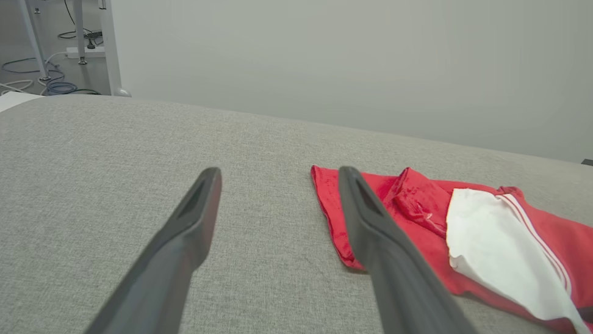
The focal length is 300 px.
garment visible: yes
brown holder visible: no
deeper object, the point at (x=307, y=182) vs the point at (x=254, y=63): the point at (x=254, y=63)
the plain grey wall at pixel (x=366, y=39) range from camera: 603 mm
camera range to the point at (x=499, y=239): 288 mm
